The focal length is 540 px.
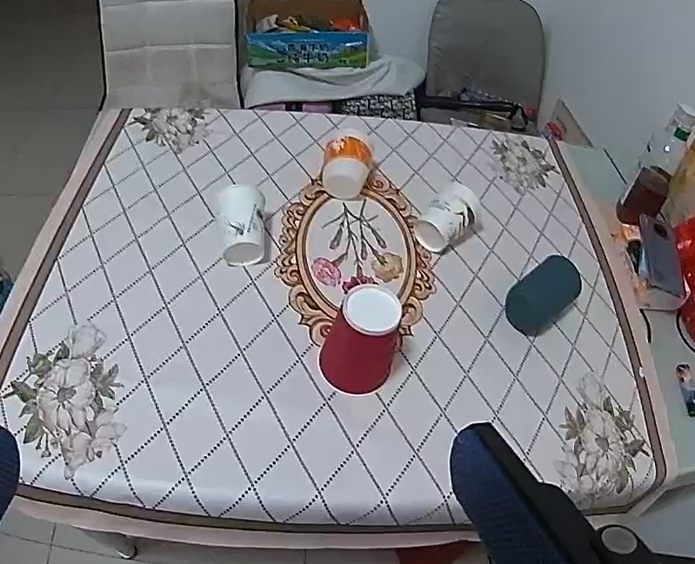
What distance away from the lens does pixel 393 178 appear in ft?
2.717

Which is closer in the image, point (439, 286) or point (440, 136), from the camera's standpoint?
point (439, 286)

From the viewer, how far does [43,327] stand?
559mm

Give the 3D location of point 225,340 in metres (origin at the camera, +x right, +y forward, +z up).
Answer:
(-0.138, 0.595, -0.067)

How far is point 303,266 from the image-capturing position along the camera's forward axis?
0.684 m

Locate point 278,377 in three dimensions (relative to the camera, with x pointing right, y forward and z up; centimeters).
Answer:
(-7.4, 57.5, -10.5)

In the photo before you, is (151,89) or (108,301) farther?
(151,89)

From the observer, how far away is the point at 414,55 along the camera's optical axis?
1.570 meters

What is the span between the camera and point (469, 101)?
1526mm

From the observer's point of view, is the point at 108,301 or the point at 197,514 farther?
the point at 108,301

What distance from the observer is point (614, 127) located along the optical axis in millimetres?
1190

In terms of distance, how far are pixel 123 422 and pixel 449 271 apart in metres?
0.455

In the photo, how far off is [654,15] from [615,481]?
38.23 inches

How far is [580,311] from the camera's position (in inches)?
28.01

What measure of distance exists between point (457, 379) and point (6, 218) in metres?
1.662

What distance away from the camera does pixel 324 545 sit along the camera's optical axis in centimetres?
52.8

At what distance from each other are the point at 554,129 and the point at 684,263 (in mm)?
833

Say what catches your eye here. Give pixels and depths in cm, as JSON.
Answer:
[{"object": "red cup", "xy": [359, 339], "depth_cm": 51.6}, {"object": "dark teal cup", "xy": [544, 294], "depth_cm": 64.4}, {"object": "table", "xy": [194, 463], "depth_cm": 49.5}, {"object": "orange cup", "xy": [346, 163], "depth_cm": 74.3}, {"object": "patterned white cup", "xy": [446, 217], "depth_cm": 70.7}]
